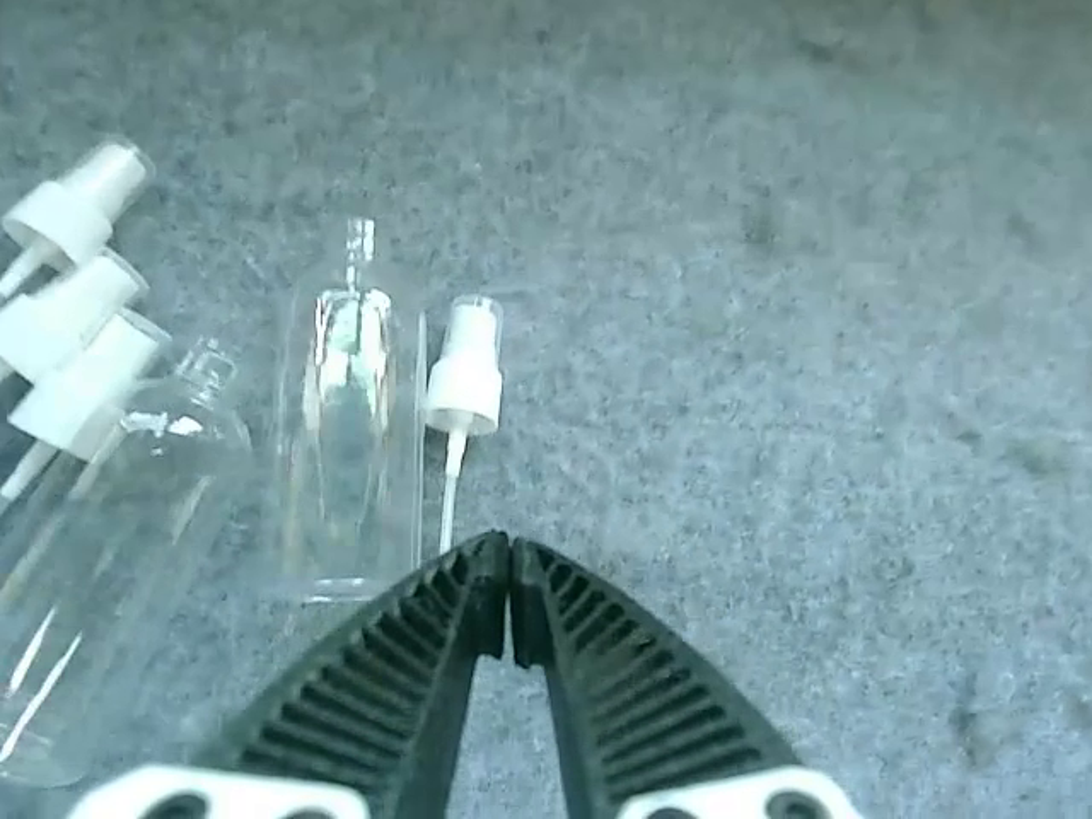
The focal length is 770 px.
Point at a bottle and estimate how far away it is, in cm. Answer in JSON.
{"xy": [115, 538], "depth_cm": 21.1}
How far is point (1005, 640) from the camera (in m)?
0.263
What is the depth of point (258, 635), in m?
0.212
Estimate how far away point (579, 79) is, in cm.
29.8
